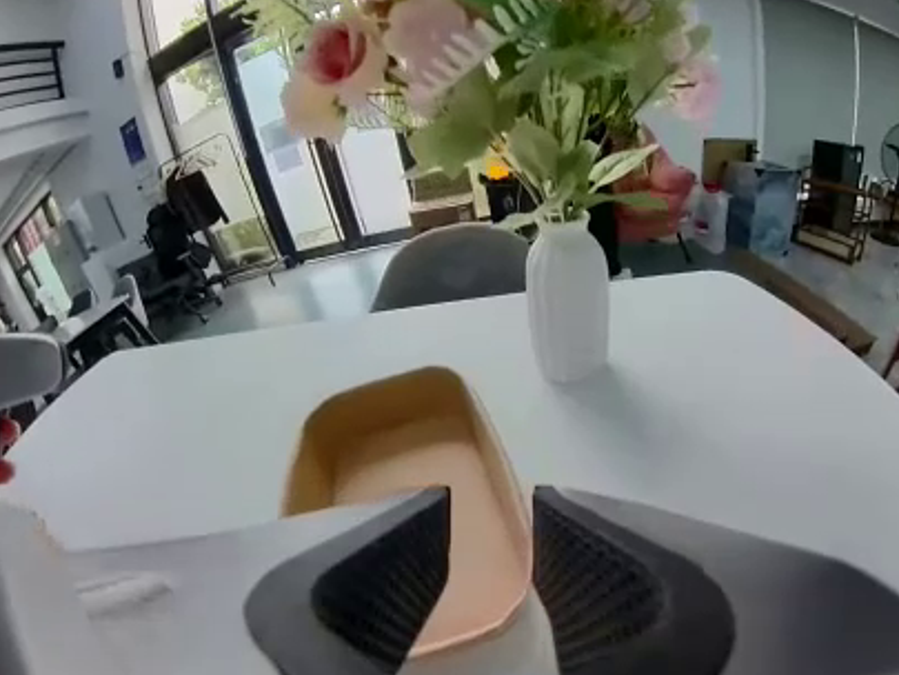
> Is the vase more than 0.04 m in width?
yes
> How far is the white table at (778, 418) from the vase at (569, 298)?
The straight-line distance between the white table and the vase is 0.18 m.
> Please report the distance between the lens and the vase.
By my estimate, the vase is 0.22 m from the camera.
